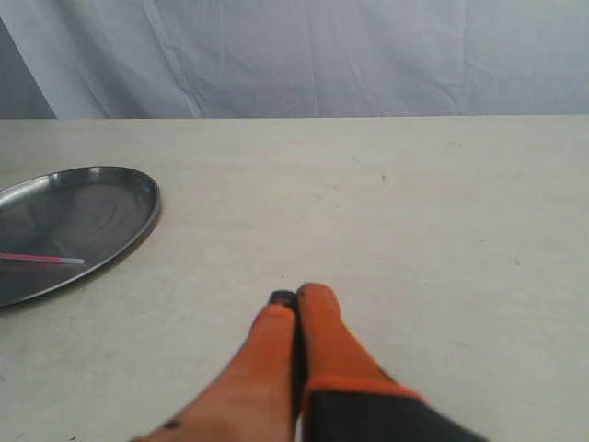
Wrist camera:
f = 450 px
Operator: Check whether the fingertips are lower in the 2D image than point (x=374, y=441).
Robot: No
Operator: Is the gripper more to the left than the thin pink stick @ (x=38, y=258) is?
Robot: No
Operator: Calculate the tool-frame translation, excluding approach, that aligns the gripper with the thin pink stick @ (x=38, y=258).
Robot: Left 10.3 inches, then down 5.7 inches
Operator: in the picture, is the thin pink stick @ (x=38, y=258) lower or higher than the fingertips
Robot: Higher
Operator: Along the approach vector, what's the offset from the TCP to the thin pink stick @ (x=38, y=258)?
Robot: ~12.8 inches
